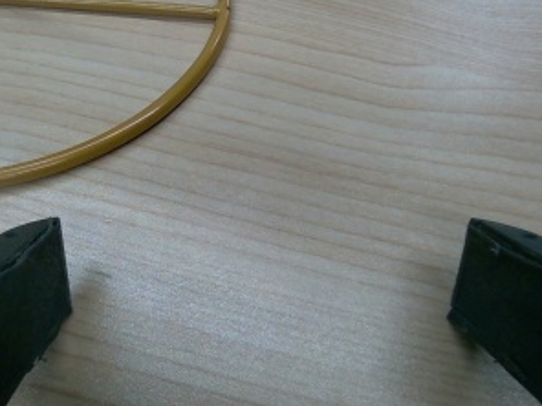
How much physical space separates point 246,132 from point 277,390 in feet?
0.291

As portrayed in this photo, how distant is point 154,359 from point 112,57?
0.122 m

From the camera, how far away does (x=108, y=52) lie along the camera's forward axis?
0.532 feet

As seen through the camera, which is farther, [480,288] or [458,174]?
[458,174]

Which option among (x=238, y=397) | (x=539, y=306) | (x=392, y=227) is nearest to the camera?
(x=539, y=306)

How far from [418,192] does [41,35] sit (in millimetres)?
168

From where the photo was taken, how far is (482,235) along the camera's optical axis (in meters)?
0.087

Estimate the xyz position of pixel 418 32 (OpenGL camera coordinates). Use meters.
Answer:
(0.065, 0.077, -0.187)

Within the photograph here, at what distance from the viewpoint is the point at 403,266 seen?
13.2 centimetres

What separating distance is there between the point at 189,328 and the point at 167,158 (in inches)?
2.40

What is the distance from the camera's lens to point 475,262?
0.295ft

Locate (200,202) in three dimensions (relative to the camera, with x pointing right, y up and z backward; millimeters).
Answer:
(-24, 0, -135)

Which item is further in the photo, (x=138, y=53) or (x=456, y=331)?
(x=138, y=53)

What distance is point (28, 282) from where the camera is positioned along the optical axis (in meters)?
0.069

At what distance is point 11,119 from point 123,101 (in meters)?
0.043

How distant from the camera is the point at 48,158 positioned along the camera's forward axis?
13.0cm

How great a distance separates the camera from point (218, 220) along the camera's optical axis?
0.434ft

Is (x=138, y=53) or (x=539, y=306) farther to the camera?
(x=138, y=53)

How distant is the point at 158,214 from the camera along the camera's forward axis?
0.131 metres

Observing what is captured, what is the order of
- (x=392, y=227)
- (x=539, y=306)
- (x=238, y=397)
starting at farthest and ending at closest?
(x=392, y=227), (x=238, y=397), (x=539, y=306)

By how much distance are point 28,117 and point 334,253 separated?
123mm

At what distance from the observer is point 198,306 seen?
0.390 ft

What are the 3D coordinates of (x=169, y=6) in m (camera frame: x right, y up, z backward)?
(-0.045, 0.088, -0.173)
